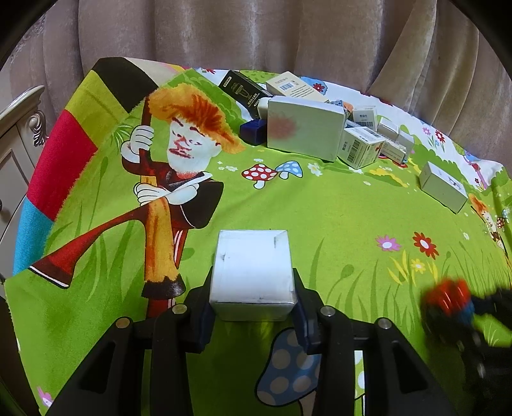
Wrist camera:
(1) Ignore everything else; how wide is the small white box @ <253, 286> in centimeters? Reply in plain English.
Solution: It measures about 4.0 centimeters.
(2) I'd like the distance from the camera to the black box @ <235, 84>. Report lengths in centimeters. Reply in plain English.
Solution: 25.0 centimeters, roughly.
